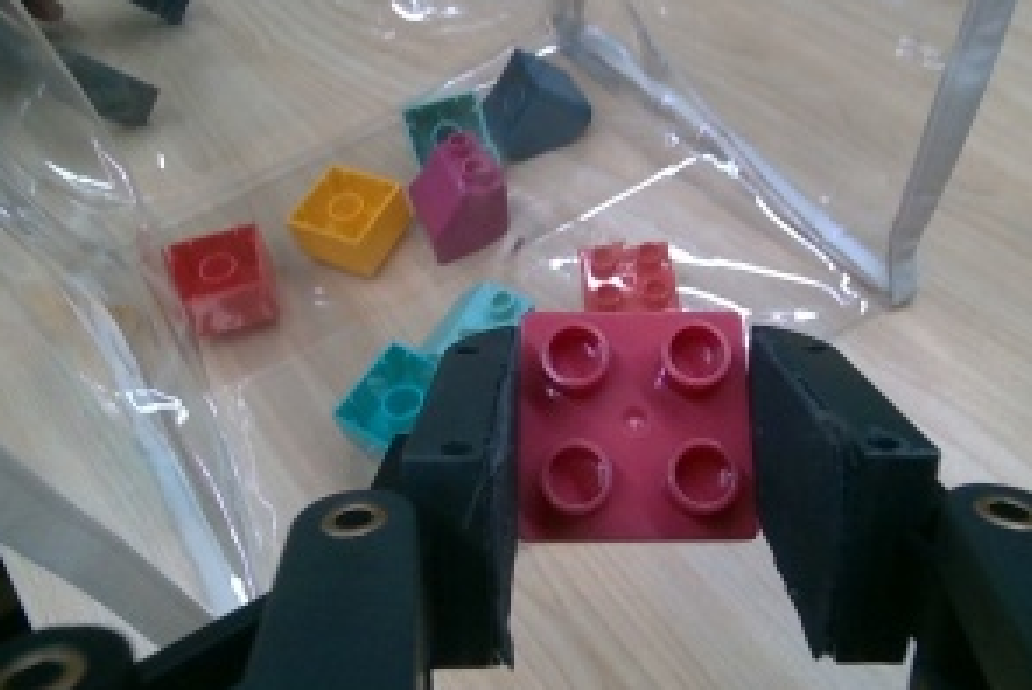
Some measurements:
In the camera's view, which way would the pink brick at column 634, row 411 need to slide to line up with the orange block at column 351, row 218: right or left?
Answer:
left
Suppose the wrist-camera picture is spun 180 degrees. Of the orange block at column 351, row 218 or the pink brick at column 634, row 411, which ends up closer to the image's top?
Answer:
the pink brick
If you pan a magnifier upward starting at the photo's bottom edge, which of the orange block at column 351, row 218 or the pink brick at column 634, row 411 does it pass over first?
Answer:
the pink brick
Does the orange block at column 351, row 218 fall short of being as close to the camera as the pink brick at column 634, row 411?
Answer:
yes
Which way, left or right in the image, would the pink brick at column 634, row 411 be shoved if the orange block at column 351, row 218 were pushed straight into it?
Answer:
right
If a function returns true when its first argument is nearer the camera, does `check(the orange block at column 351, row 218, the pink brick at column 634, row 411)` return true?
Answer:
no
